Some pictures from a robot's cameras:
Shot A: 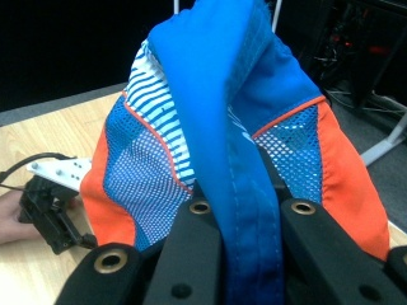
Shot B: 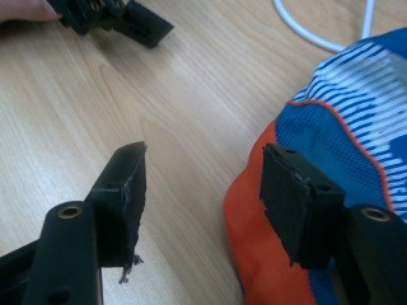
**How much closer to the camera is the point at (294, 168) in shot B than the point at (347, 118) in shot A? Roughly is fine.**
6 feet

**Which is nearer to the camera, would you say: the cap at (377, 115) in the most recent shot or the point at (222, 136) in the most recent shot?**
The cap at (377, 115) in the most recent shot

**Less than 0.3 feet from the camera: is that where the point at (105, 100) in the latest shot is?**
No

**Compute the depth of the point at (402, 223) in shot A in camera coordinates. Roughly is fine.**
4 feet

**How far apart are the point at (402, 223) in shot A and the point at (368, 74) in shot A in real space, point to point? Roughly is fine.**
3 feet

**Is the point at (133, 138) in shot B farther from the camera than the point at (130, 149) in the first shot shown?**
Yes

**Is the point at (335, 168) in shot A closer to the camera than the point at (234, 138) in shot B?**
Yes

